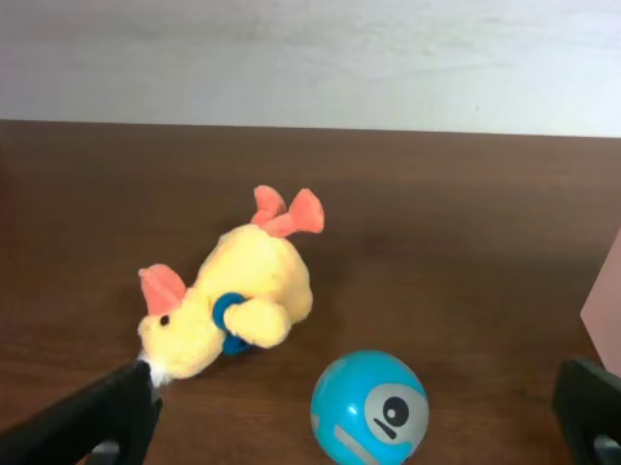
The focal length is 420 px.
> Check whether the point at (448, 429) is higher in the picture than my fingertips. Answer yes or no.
No.
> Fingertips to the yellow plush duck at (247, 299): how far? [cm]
Distance is 17.8 cm.
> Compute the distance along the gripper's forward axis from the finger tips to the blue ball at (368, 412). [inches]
Estimated 2.4 in.
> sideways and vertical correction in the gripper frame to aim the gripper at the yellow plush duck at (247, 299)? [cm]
It's 6.9 cm left and 7.8 cm down in the gripper's frame.
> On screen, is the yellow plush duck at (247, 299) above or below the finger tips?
In the picture, the yellow plush duck at (247, 299) is above the finger tips.
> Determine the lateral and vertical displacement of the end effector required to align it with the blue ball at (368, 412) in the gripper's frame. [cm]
To line the gripper up with the blue ball at (368, 412) in its own frame, it should move 0.4 cm right and 8.1 cm down.
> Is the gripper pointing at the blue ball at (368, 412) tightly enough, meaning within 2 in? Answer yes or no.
no
